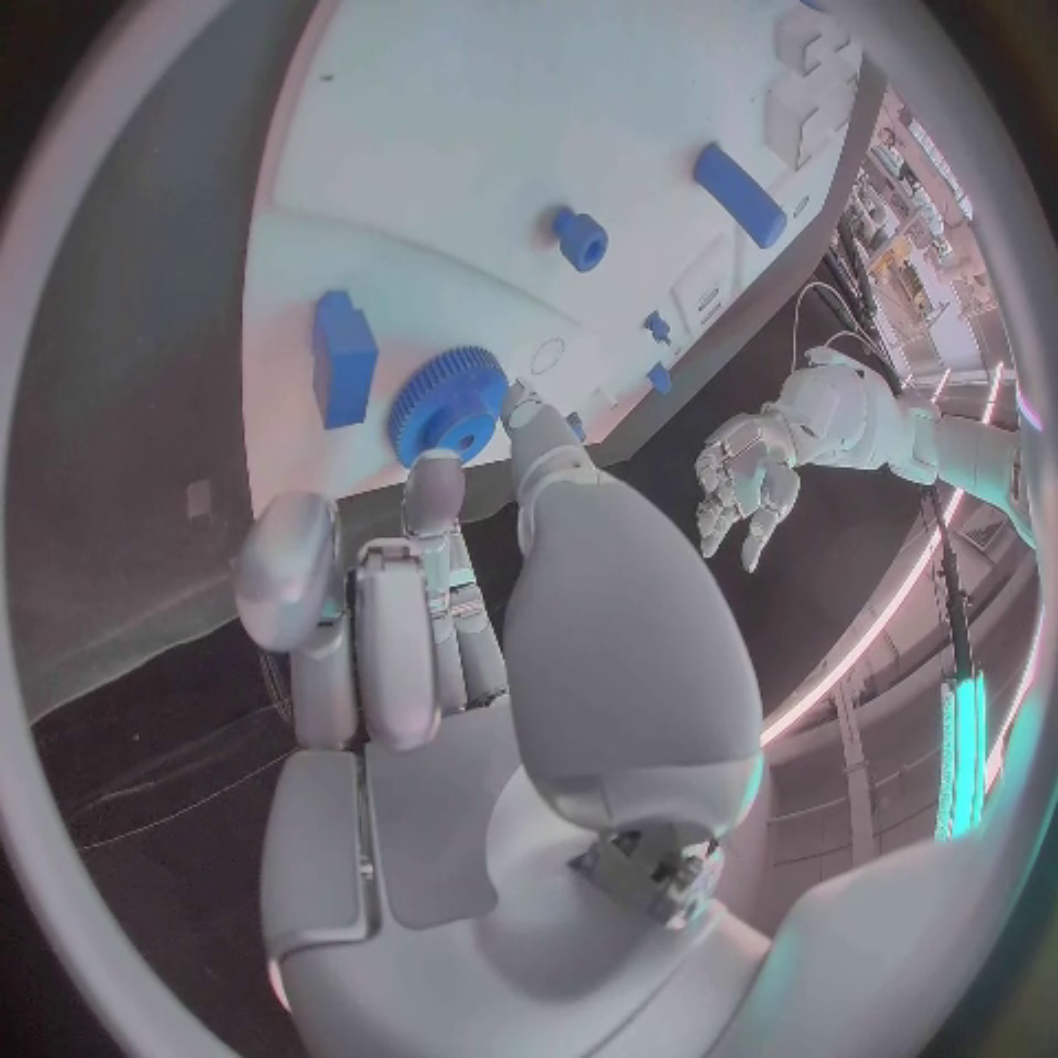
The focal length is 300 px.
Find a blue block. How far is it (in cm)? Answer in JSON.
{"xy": [342, 360], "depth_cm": 5.7}
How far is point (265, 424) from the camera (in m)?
0.08
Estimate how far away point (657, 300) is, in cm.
16.6
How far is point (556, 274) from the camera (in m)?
0.09
